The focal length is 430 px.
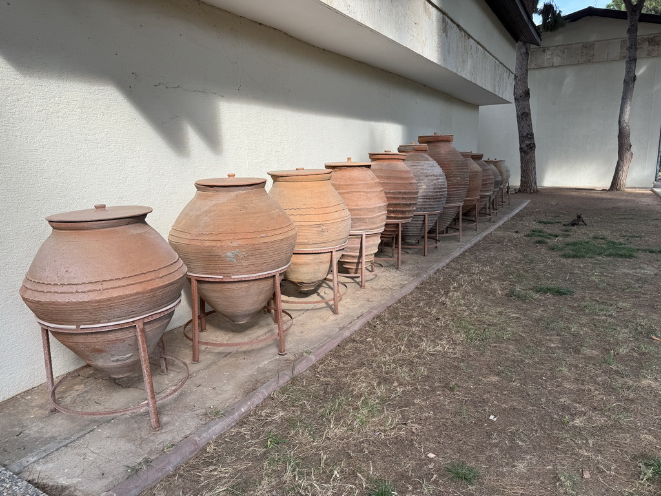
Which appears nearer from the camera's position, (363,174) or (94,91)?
(94,91)

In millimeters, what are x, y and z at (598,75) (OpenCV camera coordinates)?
(9761, -6261, 15781)

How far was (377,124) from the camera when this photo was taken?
7.02 m

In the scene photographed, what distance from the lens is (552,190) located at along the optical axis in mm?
15508

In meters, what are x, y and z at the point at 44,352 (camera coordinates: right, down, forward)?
(-1.53, 0.56, 2.33)

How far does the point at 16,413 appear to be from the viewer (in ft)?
8.06

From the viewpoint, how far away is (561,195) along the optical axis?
13.9 meters

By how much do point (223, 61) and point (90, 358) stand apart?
2.79 m

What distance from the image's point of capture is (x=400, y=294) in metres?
4.43

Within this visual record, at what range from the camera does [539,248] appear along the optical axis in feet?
21.3

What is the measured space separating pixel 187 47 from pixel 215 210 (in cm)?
164

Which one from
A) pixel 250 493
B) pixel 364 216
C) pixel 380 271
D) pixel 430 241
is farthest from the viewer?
pixel 430 241

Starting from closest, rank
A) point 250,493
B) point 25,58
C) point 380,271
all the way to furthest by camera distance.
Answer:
point 250,493, point 25,58, point 380,271

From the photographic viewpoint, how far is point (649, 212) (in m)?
9.82

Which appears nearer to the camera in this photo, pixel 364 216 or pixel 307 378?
pixel 307 378

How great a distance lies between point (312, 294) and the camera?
4395 mm

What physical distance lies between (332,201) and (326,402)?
1.75 meters

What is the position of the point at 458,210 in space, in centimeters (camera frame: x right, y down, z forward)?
(211, -62, 714)

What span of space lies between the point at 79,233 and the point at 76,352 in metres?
0.64

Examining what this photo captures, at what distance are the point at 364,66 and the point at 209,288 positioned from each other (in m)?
4.72

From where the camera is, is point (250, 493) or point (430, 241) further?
point (430, 241)

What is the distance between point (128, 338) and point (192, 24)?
105 inches

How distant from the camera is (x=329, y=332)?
3.47 meters
